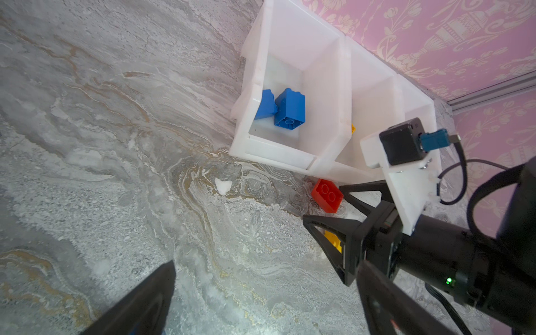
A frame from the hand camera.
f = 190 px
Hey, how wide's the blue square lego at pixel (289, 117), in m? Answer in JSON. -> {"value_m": 0.037}
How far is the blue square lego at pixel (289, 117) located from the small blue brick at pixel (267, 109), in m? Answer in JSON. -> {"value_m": 0.031}
